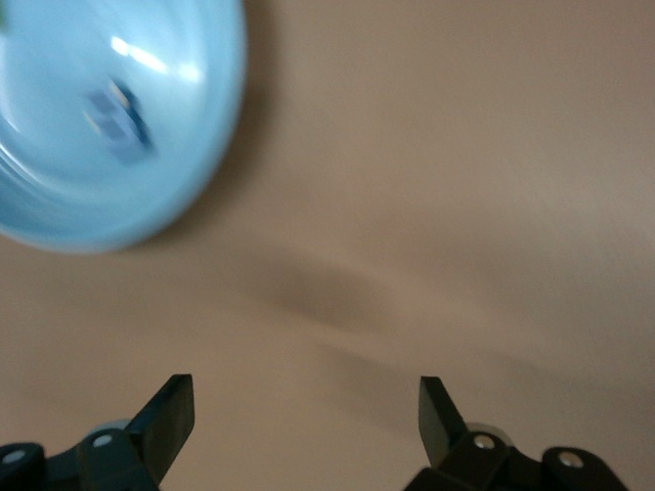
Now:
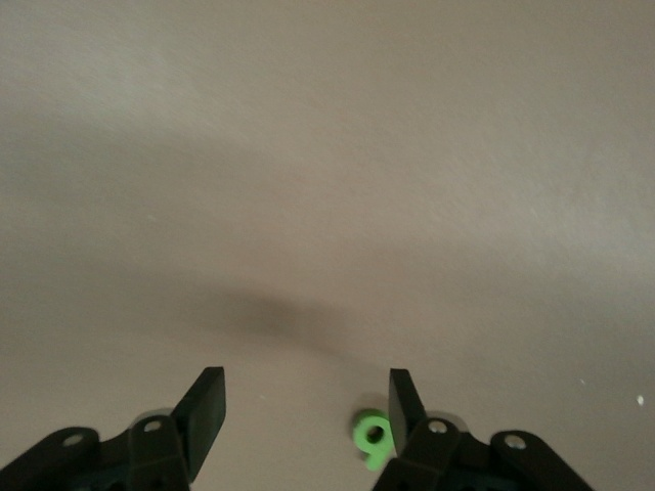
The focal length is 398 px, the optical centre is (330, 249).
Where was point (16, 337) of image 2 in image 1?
[270, 467]
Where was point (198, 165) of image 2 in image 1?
[465, 348]
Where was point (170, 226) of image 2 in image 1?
hidden
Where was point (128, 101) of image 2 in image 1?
[407, 287]
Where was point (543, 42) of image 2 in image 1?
out of view
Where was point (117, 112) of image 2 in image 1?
[395, 294]
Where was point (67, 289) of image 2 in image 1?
[320, 436]
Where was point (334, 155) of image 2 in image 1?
[604, 355]
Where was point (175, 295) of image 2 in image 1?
[421, 454]
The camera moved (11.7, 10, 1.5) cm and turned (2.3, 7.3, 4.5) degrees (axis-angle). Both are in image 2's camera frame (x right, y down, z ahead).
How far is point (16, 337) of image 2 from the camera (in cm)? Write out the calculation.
Same point in image 1: (270, 467)
Lens distortion: small
Corrected for the turn = (270, 467) rotated by (-2.3, -7.3, -4.5) degrees = (234, 501)
Shift in x = 234 - 16 = 218 px
Pixels from centre = 234 - 330 = -96 px
Depth = (focal length * move right - pixels from centre * move ahead) / shift = (398 * 11.7 - (-96) * 1.5) / 218 = (4656.6 - (-144)) / 218 = 4800.6 / 218 = 22.0 cm
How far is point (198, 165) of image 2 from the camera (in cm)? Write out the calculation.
Same point in image 1: (465, 348)
Lens distortion: small
Corrected for the turn = (465, 348) rotated by (-2.3, -7.3, -4.5) degrees = (419, 353)
Shift in x = 419 - 198 = 221 px
Pixels from centre = 419 - 330 = 89 px
Depth = (focal length * move right - pixels from centre * move ahead) / shift = (398 * 11.7 - 89 * 1.5) / 221 = (4656.6 - 133.5) / 221 = 4523.1 / 221 = 20.5 cm
